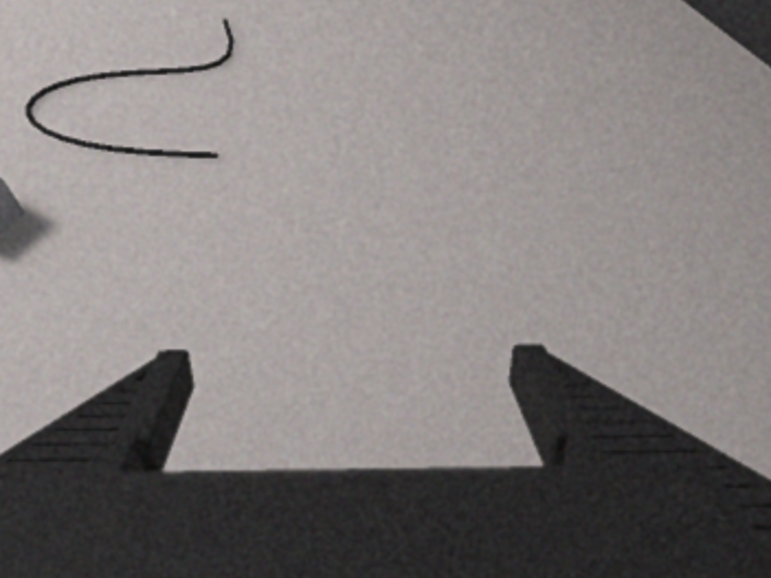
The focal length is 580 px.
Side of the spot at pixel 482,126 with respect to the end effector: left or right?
Hmm, right.
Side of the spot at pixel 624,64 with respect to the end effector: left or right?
Hmm, right.
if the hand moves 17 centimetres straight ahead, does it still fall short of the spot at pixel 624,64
Yes
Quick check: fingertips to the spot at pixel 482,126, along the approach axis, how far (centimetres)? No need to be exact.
28 centimetres more.
